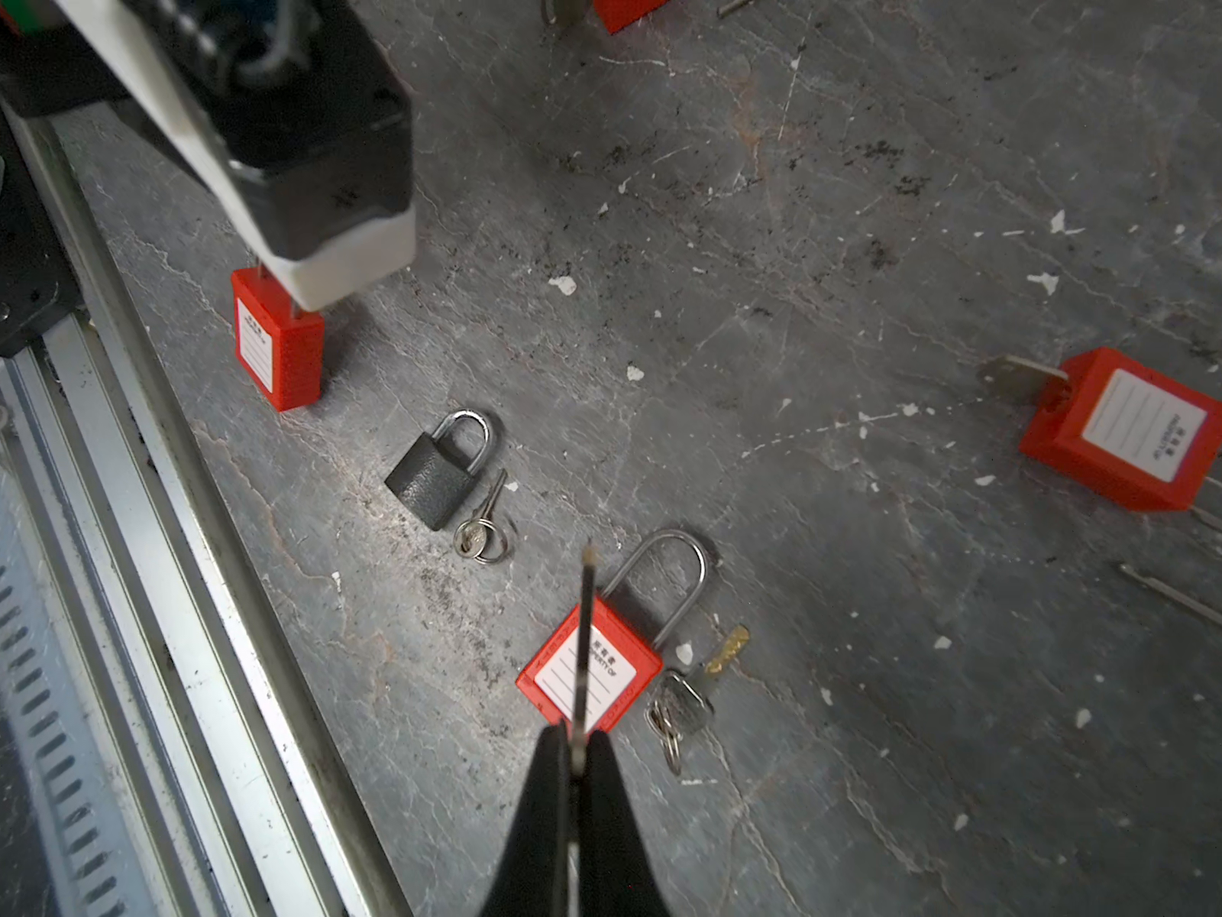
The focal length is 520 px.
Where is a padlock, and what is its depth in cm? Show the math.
Pixel: (430, 482)
Edge pixels: (409, 509), (484, 414)
Size in the image = √((484 − 409)² + (509 − 414)²) = 121 px
Actual size ≈ 5.1 cm
Depth = focal length × actual size ÷ size in the image = 520 × 5.1 ÷ 121 = 21.9 cm
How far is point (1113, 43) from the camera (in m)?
0.217
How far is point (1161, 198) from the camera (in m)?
0.207
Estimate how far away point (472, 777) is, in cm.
21.7
